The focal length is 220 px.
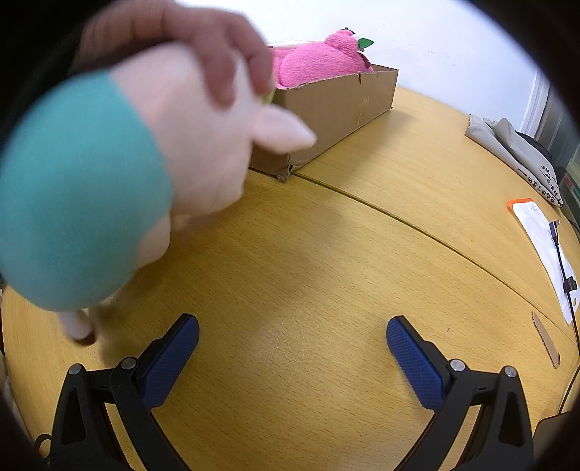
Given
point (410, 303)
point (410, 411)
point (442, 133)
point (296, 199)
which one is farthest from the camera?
point (442, 133)

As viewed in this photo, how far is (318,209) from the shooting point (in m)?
0.163

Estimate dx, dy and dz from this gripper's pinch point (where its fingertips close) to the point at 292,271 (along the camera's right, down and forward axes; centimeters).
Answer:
(0.0, -2.4, 0.3)

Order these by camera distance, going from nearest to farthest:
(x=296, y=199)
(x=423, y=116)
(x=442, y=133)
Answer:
(x=296, y=199) < (x=442, y=133) < (x=423, y=116)

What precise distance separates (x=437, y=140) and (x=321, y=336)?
36.0 cm

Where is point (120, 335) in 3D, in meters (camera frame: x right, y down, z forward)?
(-0.107, 0.053, 0.101)

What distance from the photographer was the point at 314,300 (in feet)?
0.396

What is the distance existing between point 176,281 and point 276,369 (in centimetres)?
8.1

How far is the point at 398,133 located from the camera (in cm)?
26.7

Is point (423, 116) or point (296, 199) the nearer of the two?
point (296, 199)

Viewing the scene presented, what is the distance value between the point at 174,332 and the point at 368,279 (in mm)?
109

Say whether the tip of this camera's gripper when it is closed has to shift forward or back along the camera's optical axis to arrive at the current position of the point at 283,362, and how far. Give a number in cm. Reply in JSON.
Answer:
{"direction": "back", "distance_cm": 2.9}

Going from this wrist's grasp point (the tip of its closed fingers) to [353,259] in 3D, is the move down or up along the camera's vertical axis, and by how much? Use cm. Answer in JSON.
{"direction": "up", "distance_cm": 3.1}

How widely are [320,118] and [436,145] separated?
21.6cm

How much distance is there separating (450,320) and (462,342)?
17mm

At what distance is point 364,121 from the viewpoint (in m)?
0.256

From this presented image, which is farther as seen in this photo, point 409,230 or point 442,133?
point 442,133

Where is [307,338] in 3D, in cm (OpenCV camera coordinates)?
(0.8, 4.5, 10.8)

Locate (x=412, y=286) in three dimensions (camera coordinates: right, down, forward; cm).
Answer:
(7.6, 2.3, 12.4)

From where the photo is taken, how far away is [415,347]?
0.075m

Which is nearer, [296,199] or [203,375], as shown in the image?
[203,375]

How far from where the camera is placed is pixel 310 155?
0.194 m

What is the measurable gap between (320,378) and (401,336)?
44mm

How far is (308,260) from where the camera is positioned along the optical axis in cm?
13.6

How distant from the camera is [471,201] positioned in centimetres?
18.0

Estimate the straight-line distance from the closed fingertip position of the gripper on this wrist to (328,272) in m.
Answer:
0.031

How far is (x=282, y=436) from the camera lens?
3.03 inches
